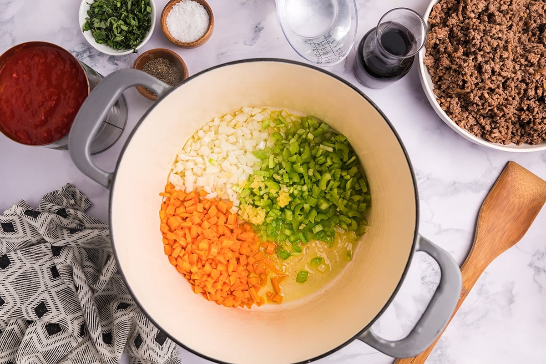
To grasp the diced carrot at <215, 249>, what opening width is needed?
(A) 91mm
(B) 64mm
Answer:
(A)
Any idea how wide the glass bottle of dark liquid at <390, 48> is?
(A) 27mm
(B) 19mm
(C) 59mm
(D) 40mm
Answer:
(C)
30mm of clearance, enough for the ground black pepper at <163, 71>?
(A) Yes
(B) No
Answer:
(B)
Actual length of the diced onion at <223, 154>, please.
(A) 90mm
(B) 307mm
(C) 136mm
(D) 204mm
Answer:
(C)
